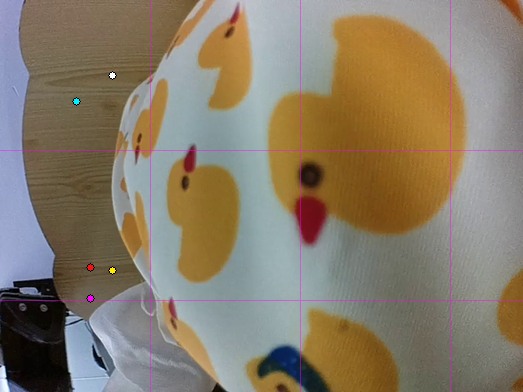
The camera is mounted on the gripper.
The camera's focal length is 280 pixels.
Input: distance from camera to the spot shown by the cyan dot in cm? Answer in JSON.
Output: {"result_cm": 19.1}
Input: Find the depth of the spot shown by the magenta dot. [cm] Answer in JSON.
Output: {"result_cm": 25.7}
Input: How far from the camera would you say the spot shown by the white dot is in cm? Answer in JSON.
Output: {"result_cm": 19.6}
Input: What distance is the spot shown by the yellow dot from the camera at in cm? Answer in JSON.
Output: {"result_cm": 25.5}
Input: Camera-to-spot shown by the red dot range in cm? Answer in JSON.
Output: {"result_cm": 24.4}
